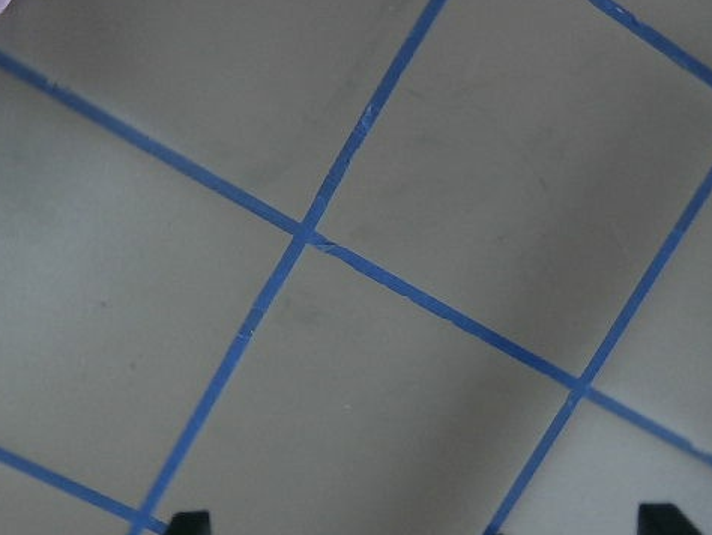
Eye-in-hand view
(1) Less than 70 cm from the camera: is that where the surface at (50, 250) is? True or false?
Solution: true
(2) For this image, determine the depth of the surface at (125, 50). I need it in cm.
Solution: around 45.2 cm
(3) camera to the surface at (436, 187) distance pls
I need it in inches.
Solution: around 19.1 in
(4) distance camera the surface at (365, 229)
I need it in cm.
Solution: around 48.5 cm
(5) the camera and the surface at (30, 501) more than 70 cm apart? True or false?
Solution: false
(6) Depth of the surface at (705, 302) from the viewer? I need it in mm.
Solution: around 517 mm
